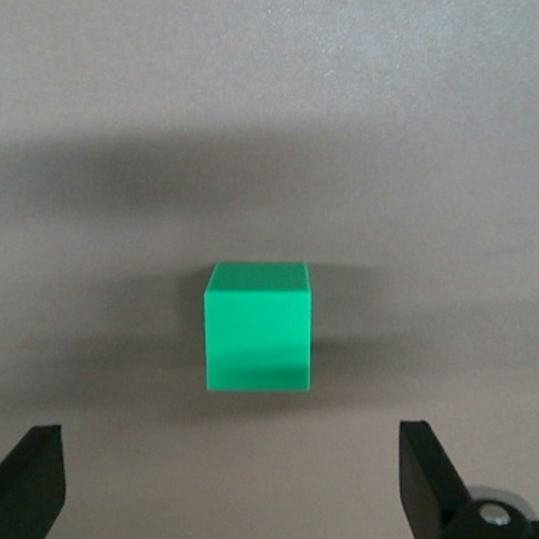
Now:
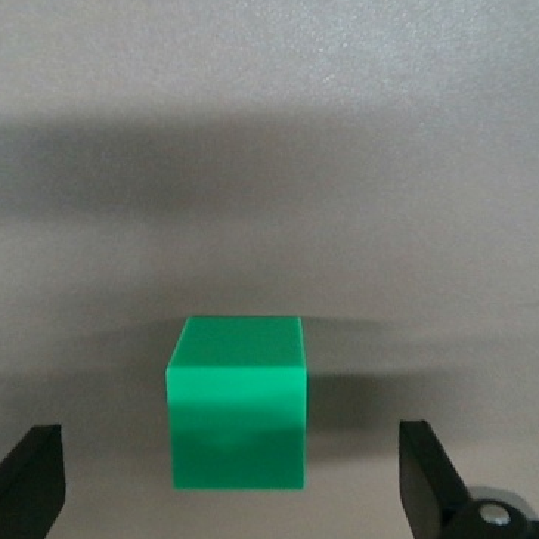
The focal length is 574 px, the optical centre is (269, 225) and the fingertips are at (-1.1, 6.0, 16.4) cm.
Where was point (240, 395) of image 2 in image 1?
[260, 316]
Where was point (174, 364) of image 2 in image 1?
[210, 289]
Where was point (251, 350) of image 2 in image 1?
[268, 283]
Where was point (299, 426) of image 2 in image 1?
[305, 340]
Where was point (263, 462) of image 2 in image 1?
[278, 367]
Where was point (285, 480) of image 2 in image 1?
[295, 382]
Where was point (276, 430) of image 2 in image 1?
[288, 342]
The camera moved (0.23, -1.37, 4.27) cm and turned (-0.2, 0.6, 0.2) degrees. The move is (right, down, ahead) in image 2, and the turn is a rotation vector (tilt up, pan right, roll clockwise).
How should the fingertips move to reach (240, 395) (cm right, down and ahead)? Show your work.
Same point in image 1: (260, 316)
Lens distortion: small
Corrected for the turn = (260, 316) rotated by (0.2, -0.6, -0.2) degrees = (254, 314)
Disparity in y = 314 - 395 = -81 px
Pixels from centre = 314 - 225 = 89 px
Depth = (focal length × move down - pixels from centre × move ahead) / disparity = (574 × (-1.37) - 89 × 4.27) / (-81) = (-786.38 - 380.03) / (-81) = -1166.41 / (-81) = 14.4 cm
Right of the camera = (x - centre x) × depth / focal length = (240 - 269) × 14.4 / 574 = -0.7 cm
Down from the camera = (y - centre y) × depth / focal length = (395 - 225) × 14.4 / 574 = 4.3 cm
Offset = (right, down, depth) - fingertips = (-0.7, 4.3, 14.4) - (-1.1, 6.0, 16.4) = (0.4, -1.7, -2.0) cm
Between the fingers? no
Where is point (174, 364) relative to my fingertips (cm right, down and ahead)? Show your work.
Same point in image 1: (210, 289)
Lens distortion: small
Corrected for the turn = (210, 289) rotated by (0.2, -0.6, -0.2) degrees = (204, 287)
Disparity in y = 287 - 364 = -77 px
Pixels from centre = 287 - 225 = 62 px
Depth = (focal length × move down - pixels from centre × move ahead) / disparity = (574 × (-1.37) - 62 × 4.27) / (-77) = (-786.38 - 264.74) / (-77) = -1051.12 / (-77) = 13.7 cm
Right of the camera = (x - centre x) × depth / focal length = (174 - 269) × 13.7 / 574 = -2.3 cm
Down from the camera = (y - centre y) × depth / focal length = (364 - 225) × 13.7 / 574 = 3.3 cm
Offset = (right, down, depth) - fingertips = (-2.3, 3.3, 13.7) - (-1.1, 6.0, 16.4) = (-1.2, -2.7, -2.7) cm
Between the fingers? no
